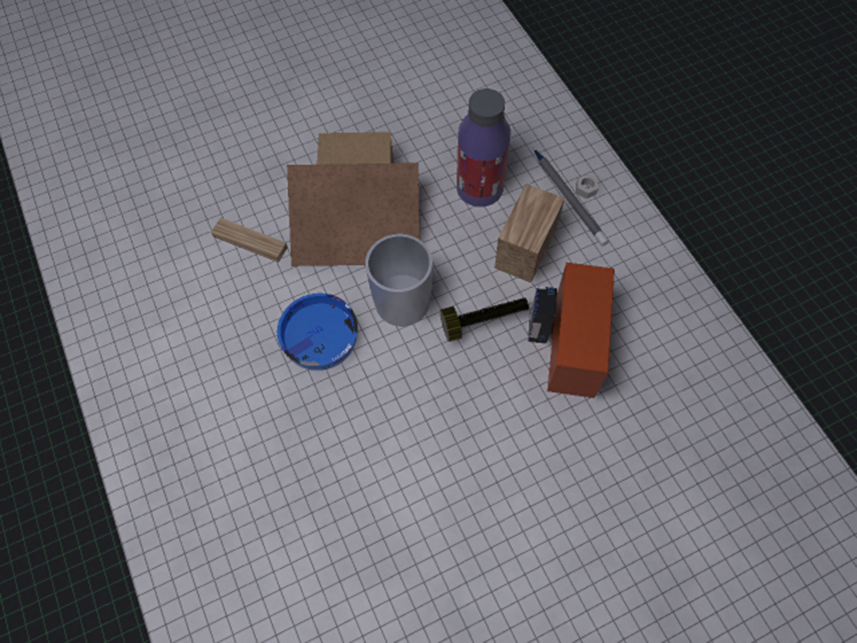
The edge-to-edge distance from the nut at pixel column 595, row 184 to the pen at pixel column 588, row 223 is 0.5 centimetres.
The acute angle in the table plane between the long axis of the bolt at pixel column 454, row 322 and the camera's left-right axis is 16 degrees.
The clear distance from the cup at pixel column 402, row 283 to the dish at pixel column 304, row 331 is 1.9 centimetres.
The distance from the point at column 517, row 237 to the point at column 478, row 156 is 7.9 centimetres.
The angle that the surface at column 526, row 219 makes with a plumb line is 90 degrees.
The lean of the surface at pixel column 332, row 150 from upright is 90 degrees.
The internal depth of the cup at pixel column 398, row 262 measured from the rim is 6.1 centimetres.
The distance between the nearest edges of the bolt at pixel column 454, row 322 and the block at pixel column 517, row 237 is 2.4 centimetres.
